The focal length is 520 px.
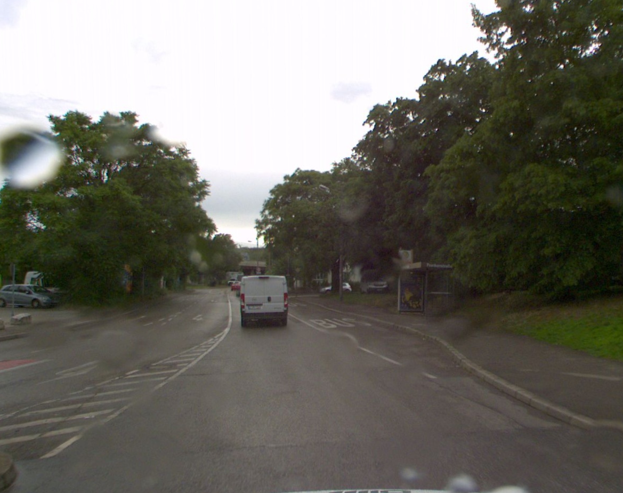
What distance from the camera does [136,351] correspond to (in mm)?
15066

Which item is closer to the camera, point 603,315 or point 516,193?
point 603,315

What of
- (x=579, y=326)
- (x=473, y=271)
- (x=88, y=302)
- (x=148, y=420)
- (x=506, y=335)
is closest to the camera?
(x=148, y=420)

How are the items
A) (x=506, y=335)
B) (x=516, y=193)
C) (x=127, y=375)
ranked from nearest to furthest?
1. (x=127, y=375)
2. (x=506, y=335)
3. (x=516, y=193)

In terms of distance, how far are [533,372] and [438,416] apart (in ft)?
10.6

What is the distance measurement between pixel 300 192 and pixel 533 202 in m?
38.4

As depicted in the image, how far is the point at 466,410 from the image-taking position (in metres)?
6.31

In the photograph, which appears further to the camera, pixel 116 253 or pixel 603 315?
pixel 116 253

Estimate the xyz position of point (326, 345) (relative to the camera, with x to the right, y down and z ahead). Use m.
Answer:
(0.51, 2.87, 14.97)

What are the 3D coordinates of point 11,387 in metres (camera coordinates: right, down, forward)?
(-5.51, 2.61, 10.04)

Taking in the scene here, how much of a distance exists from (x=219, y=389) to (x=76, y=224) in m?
30.5

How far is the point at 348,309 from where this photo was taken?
31.7 m

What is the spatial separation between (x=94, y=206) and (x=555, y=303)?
34.2m

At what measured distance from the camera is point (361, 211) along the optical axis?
119ft

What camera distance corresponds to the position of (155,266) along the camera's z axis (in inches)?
2102

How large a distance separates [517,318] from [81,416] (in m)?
15.3

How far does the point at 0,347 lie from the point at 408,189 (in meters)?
19.7

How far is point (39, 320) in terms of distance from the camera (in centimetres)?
2675

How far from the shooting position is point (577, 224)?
1591cm

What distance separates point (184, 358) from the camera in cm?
1302

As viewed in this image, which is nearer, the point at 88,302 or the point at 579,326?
the point at 579,326

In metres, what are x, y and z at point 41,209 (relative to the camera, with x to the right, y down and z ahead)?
(-17.93, -2.31, 37.26)

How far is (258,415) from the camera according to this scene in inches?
263
